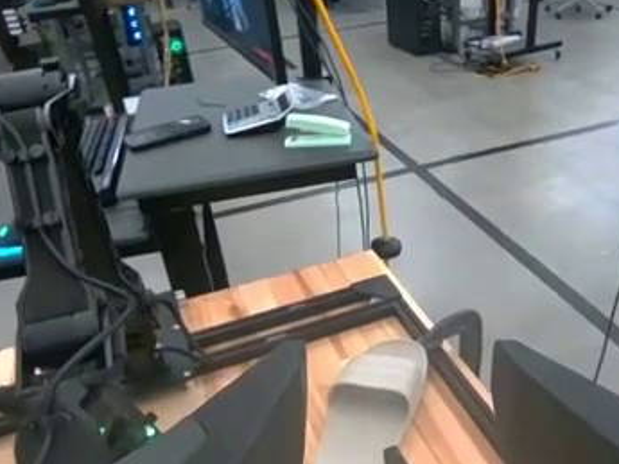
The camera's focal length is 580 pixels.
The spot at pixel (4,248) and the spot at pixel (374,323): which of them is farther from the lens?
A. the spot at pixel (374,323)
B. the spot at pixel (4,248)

B.

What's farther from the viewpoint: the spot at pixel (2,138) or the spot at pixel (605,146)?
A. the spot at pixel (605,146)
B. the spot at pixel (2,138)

A.

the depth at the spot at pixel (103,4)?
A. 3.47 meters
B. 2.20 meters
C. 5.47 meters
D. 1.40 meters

A.

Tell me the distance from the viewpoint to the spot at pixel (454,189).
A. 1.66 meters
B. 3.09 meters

B.

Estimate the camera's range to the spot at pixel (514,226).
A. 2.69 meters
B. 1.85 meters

A.

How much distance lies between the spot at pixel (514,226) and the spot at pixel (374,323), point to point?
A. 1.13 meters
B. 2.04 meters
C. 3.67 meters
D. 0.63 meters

B.

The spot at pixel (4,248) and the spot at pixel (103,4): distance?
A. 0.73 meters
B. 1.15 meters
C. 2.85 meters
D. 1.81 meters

C.

